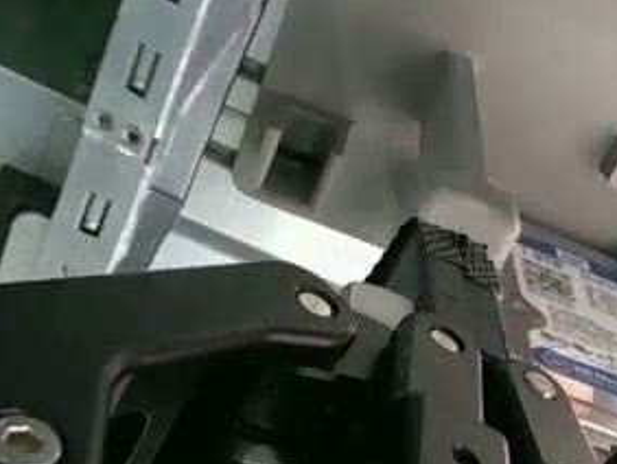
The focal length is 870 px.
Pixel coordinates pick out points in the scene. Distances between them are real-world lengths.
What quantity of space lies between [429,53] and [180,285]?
26.4cm

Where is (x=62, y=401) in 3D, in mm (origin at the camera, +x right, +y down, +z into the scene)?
(-22, 15, 79)

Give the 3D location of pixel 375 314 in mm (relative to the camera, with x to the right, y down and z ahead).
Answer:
(10, 12, 129)

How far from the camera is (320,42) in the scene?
354 millimetres

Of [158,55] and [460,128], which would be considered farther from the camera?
[460,128]

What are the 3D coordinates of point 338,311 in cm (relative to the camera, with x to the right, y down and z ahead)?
(0.4, 1.1, 11.5)

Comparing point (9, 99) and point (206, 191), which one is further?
point (206, 191)

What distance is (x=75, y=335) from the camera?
0.09m

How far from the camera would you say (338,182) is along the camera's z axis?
37.7 centimetres

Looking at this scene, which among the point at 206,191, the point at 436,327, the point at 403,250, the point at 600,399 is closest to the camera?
the point at 436,327

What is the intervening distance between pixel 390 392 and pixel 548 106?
0.27 metres

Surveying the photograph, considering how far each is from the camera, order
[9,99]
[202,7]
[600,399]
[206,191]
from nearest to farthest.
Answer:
[202,7]
[9,99]
[600,399]
[206,191]

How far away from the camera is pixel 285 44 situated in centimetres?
35.6

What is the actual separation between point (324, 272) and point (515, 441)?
29.5cm

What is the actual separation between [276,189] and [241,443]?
0.24 m

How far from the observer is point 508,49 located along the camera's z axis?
1.128 feet

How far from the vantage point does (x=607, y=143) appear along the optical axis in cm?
35.4

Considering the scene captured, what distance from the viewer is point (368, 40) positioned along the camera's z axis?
351 millimetres

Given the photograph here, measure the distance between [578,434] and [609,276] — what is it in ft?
0.83

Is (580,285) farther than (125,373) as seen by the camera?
Yes

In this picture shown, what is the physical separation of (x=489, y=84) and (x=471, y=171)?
0.12m

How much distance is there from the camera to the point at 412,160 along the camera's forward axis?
1.209ft

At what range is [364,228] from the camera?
1.265ft
